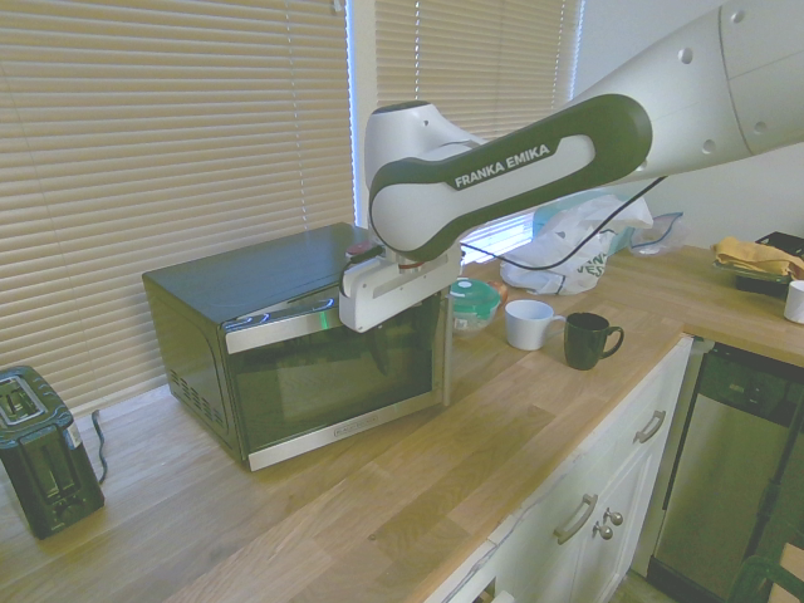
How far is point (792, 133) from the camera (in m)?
0.344
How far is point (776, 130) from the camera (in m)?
0.342
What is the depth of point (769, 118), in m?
0.335
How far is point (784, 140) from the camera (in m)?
0.352
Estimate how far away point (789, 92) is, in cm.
32.0
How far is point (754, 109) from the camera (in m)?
0.335
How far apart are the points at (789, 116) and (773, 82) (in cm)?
2.7
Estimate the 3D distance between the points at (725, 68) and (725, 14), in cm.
4.1
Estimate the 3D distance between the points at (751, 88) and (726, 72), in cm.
1.9
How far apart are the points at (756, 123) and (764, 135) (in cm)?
1.3
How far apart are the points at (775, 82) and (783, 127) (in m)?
0.034
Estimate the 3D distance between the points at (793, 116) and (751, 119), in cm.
2.3
